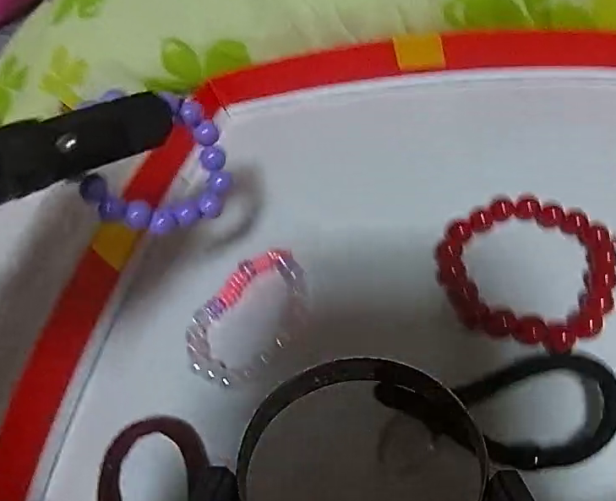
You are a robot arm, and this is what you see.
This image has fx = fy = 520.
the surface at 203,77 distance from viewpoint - 35.0 centimeters.
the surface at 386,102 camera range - 26.0 centimeters.
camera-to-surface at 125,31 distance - 35.6 centimeters.
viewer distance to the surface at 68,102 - 40.5 centimeters.
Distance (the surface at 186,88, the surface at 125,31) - 7.1 centimeters.
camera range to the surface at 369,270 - 18.8 centimeters.
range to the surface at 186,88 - 36.4 centimeters.
